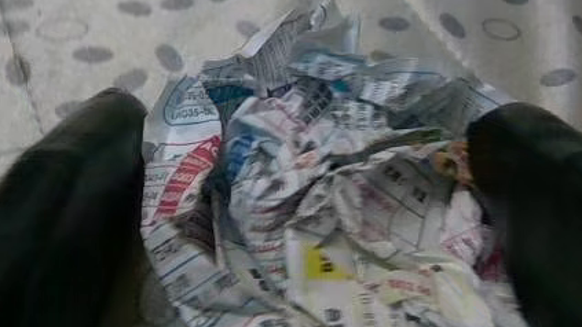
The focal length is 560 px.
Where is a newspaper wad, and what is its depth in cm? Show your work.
Location: (314, 241)
Edges: (146, 246), (476, 203)
Span in the image = sqrt((476 - 146)**2 + (246 - 203)**2) = 333 px
Real span ~ 5.5 cm
Depth = focal length * real span / span in the image = 560 * 5.5 / 333 = 9.2 cm
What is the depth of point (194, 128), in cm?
9.2
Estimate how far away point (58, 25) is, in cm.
12.6
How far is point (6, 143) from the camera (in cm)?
10.4
